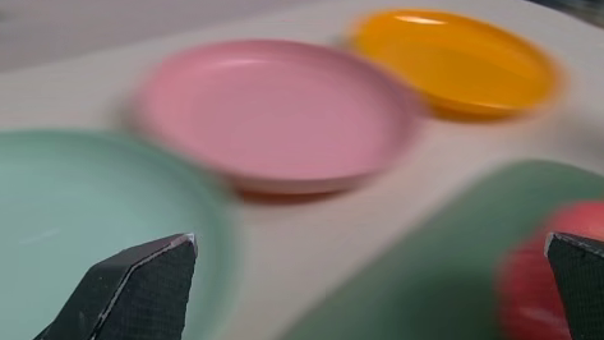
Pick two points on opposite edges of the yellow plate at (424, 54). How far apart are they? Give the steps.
Real size ≈ 18.5 cm
Opposite edges: (356, 32), (550, 96)
Size in the image = sqrt((550 - 356)^2 + (96 - 32)^2) = 204 px
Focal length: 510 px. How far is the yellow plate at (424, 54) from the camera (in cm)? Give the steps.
Distance from the camera = focal length * real size / size in the image = 510 * 18.5 / 204 = 46.2 cm
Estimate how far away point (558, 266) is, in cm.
9.9
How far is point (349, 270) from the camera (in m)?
0.26
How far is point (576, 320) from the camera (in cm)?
9.2
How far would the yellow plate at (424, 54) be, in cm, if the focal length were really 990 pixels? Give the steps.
Distance from the camera = focal length * real size / size in the image = 990 * 18.5 / 204 = 89.8 cm
